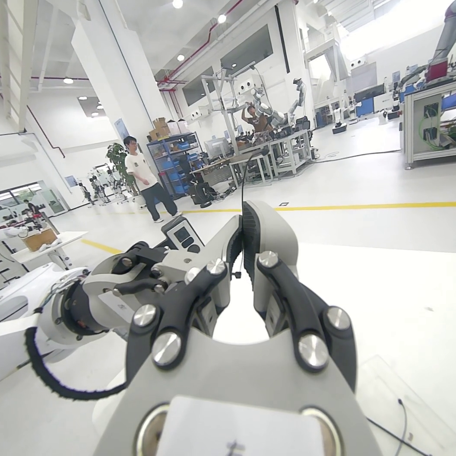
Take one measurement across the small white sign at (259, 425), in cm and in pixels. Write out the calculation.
True size ≈ 3.5 cm
Edge pixels: (164, 425), (319, 425)
Size in pixels = 319 - 164 = 155 px
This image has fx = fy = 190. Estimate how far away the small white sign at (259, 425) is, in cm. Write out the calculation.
Distance from the camera = focal length × true size / size in pixels = 190 × 3.5 / 155 = 4.3 cm
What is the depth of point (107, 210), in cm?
573.6
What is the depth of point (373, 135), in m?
4.502
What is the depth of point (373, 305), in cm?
38.6
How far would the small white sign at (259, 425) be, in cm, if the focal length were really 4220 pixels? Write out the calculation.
Distance from the camera = focal length × true size / size in pixels = 4220 × 3.5 / 155 = 95.3 cm
